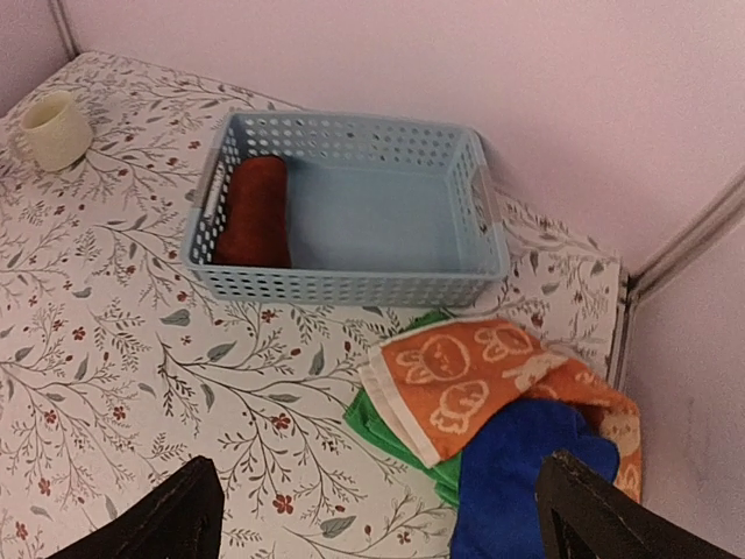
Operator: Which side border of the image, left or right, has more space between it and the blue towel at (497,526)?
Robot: left
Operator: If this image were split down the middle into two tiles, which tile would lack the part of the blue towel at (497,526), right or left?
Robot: left
